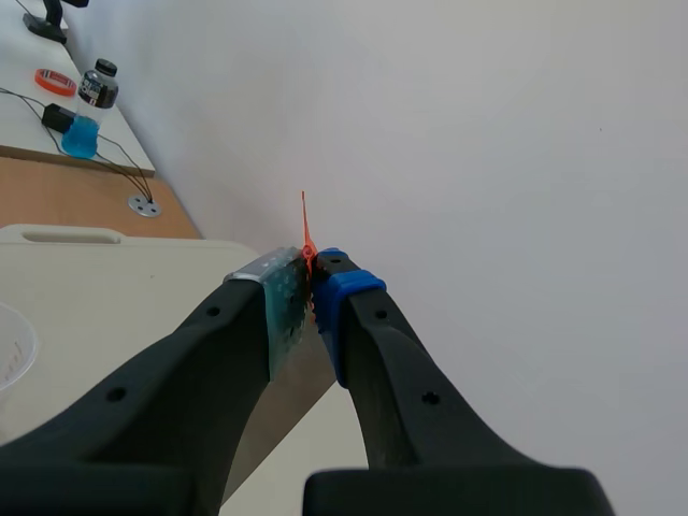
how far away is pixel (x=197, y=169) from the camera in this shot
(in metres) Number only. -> 1.002
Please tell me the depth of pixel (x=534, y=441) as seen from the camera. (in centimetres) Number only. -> 56.8
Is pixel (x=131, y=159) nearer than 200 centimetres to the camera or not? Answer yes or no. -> yes
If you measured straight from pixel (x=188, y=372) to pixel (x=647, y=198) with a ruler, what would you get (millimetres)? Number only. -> 564
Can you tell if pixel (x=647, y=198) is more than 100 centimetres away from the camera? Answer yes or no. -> no
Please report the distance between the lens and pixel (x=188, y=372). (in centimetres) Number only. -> 7.3
